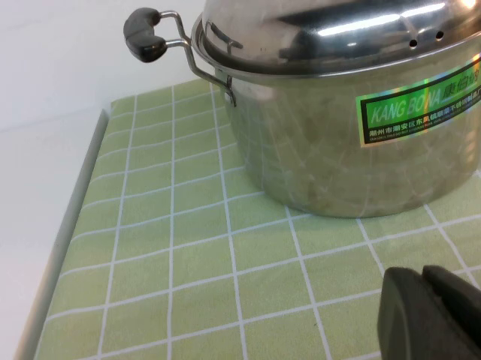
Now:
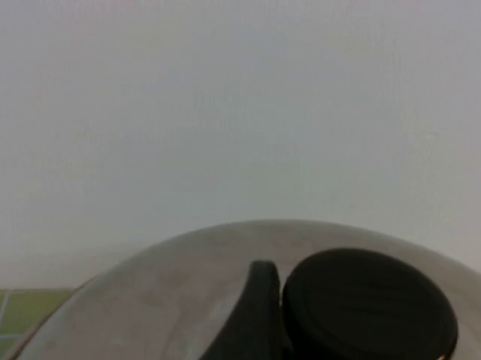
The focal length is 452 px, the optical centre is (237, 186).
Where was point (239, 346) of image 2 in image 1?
on the gripper
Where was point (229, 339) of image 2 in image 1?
on the gripper
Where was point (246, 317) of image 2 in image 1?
on the gripper
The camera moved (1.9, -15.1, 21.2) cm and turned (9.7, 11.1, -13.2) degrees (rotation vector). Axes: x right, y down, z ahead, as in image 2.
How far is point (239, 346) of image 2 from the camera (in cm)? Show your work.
Same point in image 1: it moves with the camera, so can't triangulate
Depth by eye ≈ 7.4 cm
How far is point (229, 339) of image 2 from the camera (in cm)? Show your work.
Same point in image 1: it moves with the camera, so can't triangulate
Depth by eye ≈ 7.7 cm
